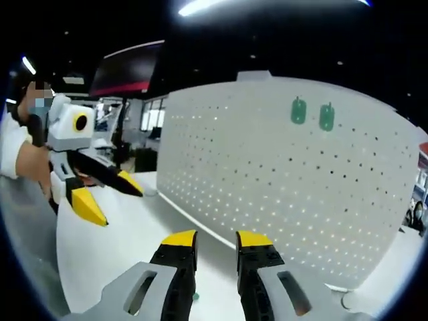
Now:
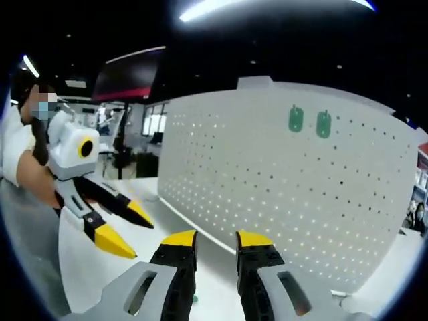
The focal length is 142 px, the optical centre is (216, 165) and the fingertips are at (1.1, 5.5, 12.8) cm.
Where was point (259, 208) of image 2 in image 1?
[261, 202]
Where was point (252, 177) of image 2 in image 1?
[253, 170]
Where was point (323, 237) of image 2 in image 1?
[325, 232]
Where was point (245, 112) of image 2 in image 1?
[246, 104]
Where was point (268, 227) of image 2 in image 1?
[270, 221]
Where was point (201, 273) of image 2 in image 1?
[201, 268]
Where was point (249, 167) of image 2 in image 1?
[251, 160]
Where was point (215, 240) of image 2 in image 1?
[215, 235]
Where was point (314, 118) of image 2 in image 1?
[317, 110]
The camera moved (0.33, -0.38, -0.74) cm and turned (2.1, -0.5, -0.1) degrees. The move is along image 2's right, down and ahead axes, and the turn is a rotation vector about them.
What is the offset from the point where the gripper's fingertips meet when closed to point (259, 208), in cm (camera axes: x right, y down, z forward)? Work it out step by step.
Same point in image 1: (261, 202)
Lens distortion: small
Without the rotation = (261, 202) rotated by (-2.1, 0.5, 0.1) degrees = (263, 208)
Disparity in x = 263 - 259 = 4 px, too small to triangulate
Depth ≈ 25.7 cm
Right of the camera ≈ 8.4 cm
Down from the camera ≈ 8.4 cm
From the fingertips = (right, down, depth) - fingertips = (8.4, 8.4, 25.7) - (1.1, 5.5, 12.8) = (7.3, 2.9, 12.9) cm
Would closing now pinch that exact spot? no
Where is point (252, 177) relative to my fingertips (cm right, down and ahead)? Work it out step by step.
Same point in image 1: (253, 170)
Lens distortion: small
Without the rotation = (253, 170) rotated by (-2.1, 0.5, 0.1) degrees = (254, 175)
Disparity in x = 254 - 252 = 2 px, too small to triangulate
Depth ≈ 26.7 cm
Right of the camera = (x - centre x) * depth / focal length = (252 - 216) * 26.7 / 142 = 6.8 cm
Down from the camera = (y - centre y) * depth / focal length = (177 - 165) * 26.7 / 142 = 2.3 cm
From the fingertips = (right, down, depth) - fingertips = (6.8, 2.3, 26.7) - (1.1, 5.5, 12.8) = (5.7, -3.2, 13.9) cm
Would closing now pinch that exact spot? no
